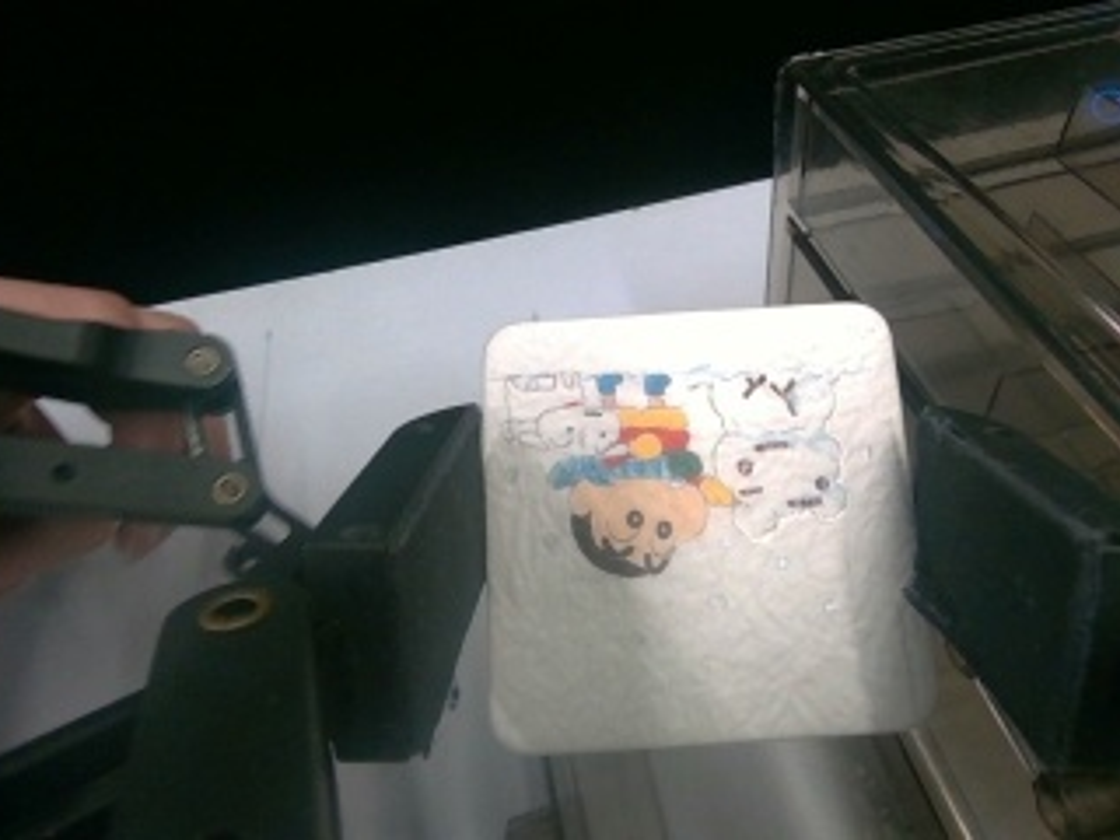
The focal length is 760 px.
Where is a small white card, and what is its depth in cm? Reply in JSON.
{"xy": [698, 481], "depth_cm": 8.8}
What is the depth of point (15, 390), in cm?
12.2
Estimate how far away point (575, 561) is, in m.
0.09
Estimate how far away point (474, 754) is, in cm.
16.8
